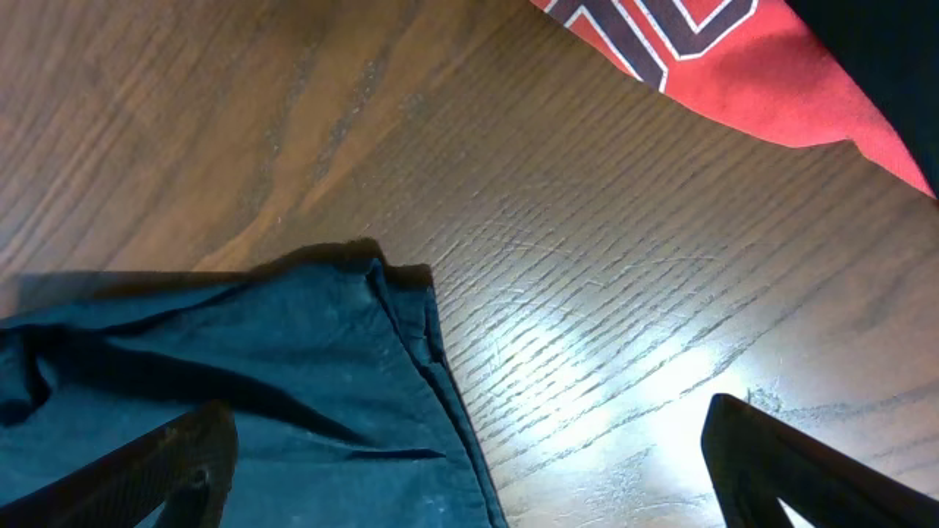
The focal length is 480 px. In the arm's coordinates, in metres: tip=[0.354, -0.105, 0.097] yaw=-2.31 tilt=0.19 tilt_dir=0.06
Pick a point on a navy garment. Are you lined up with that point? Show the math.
Navy garment: at (308, 345)
Where the gripper would land: (501, 269)
Gap right in the image ≈ -0.088 m
Gap up in the image ≈ -0.041 m
Image right, in the arm's axes = (cos(yaw), sin(yaw)) = (cos(-2.31), sin(-2.31)) = (-0.674, -0.739)
Image up, in the arm's axes = (-sin(yaw), cos(yaw)) = (0.739, -0.674)
Move = gap right × image right + gap up × image up = -0.088 × (-0.674, -0.739) + (-0.041) × (0.739, -0.674) = (0.029, 0.093) m
Target = tip + move = (0.354, -0.105) + (0.029, 0.093) = (0.383, -0.012) m
Distance to move = √(0.029² + 0.093²) = 0.097 m
Lined up (within 0.02 m)? 0.097 ≥ 0.02, so no
